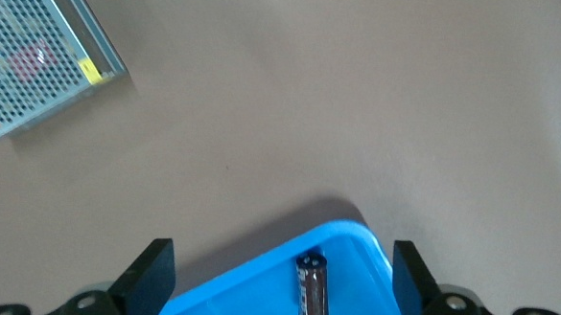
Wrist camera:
gripper-frame up/down to the perforated metal box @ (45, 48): 10.7 cm up
remaining end effector advance to the perforated metal box: 13.5 cm
the perforated metal box left/right from fingers: 19.5 cm to the left
